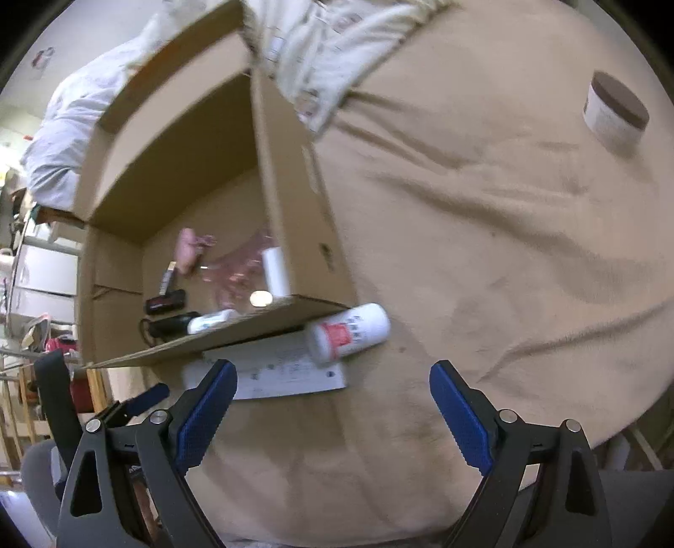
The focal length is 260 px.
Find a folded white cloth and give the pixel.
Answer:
(329, 50)

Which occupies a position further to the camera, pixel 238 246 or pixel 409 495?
pixel 238 246

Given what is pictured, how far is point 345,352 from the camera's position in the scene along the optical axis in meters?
0.147

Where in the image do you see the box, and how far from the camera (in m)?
[294, 202], 0.123 m

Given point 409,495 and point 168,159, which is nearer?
point 409,495

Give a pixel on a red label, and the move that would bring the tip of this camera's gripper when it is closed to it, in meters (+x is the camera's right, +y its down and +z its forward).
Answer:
[345,333], offset (0.004, -0.013, 0.016)

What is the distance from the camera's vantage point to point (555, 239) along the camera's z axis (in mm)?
125

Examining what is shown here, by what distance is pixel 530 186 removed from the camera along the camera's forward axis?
0.135m

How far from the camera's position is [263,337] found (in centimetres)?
18.2

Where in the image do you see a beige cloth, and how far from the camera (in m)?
(484, 252), 0.150 m

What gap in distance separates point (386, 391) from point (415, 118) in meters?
0.219

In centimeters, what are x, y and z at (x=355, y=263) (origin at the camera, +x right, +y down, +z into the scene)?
(1.4, -2.0, 18.4)

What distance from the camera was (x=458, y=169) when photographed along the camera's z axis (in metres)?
0.163

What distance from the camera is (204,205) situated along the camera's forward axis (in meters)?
0.256

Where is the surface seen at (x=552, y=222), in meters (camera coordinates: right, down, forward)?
(0.148, -0.047, 0.125)

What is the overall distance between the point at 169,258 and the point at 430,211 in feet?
0.938

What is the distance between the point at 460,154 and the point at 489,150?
25 mm

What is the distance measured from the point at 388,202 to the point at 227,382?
0.158 meters

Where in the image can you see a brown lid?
[615, 112]

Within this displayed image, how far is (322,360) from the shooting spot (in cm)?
14.8

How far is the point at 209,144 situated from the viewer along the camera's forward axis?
19.0 centimetres
